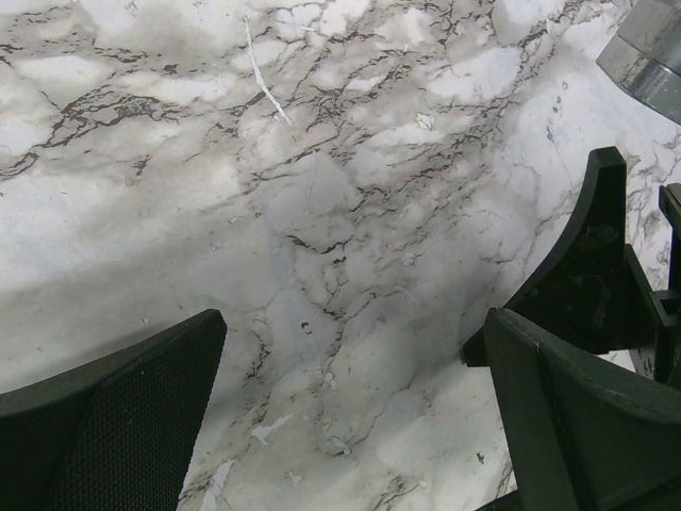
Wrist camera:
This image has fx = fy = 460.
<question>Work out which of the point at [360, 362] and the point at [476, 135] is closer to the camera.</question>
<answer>point at [360, 362]</answer>
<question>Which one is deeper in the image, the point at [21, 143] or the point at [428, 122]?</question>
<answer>point at [428, 122]</answer>
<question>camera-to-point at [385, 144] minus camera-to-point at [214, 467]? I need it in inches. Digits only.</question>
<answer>1.4</answer>
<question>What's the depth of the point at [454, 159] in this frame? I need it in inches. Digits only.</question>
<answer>9.3</answer>
